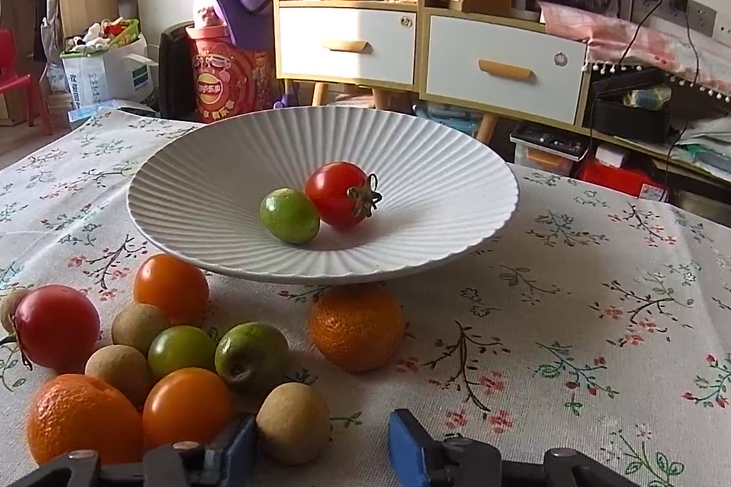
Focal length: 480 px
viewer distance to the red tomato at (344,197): 24.4 centimeters.
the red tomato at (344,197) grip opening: 3.6 centimeters.
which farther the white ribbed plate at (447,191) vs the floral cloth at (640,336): The white ribbed plate.
